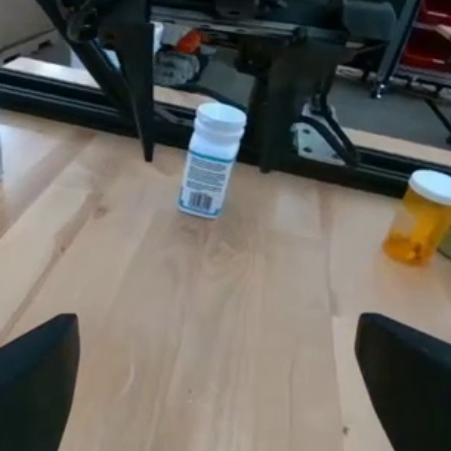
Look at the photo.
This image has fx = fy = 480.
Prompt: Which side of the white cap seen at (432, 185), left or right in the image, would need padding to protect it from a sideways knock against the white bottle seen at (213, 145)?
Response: left

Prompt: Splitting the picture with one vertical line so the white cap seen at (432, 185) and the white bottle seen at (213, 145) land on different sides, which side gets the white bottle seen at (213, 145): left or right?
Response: left

